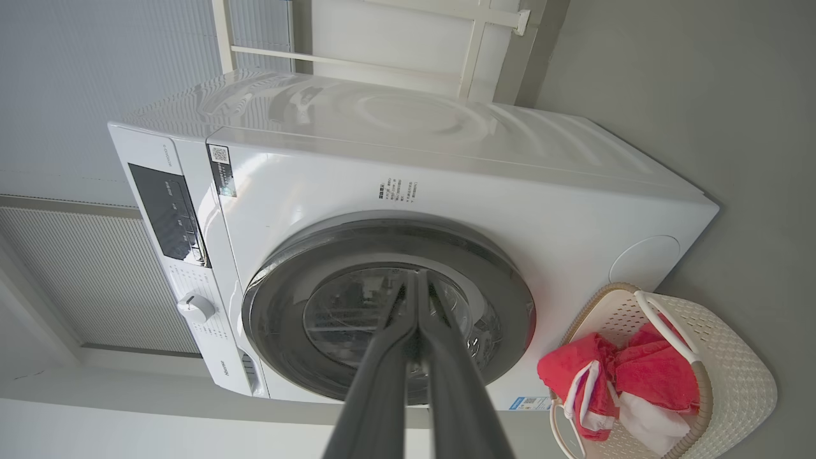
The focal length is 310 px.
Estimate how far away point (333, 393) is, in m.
0.614
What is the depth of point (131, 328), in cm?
164.4
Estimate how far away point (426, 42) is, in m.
1.113
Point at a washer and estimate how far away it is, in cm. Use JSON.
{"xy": [321, 183], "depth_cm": 39.2}
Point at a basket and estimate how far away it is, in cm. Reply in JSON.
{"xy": [735, 380], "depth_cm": 32.6}
